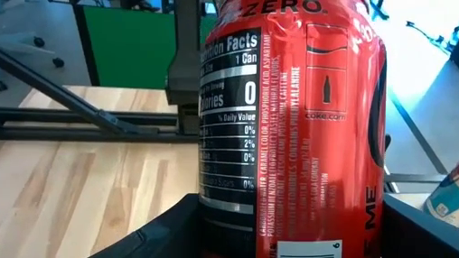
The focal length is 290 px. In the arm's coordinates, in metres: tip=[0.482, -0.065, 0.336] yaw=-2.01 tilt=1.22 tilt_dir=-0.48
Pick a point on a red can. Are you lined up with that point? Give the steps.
Red can: pixel (293, 72)
Going straight down, the gripper lands at: (296, 209)
Offset right in the picture ≈ -0.010 m
Offset up in the picture ≈ 0.003 m
Picture right, in the arm's axes = (cos(yaw), sin(yaw)) = (cos(-2.01), sin(-2.01)) = (-0.425, -0.905)
Picture up, in the arm's axes = (-sin(yaw), cos(yaw)) = (0.905, -0.425)
Move = offset right * picture right + offset up * picture up = -0.010 * (-0.425, -0.905) + 0.003 * (0.905, -0.425) = (0.007, 0.008) m
New position = tip + move = (0.482, -0.065) + (0.007, 0.008) = (0.489, -0.057) m
Distance to move = sqrt(0.007^2 + 0.008^2) = 0.011 m
Lined up (within 0.02 m)? 0.011 < 0.02, so yes
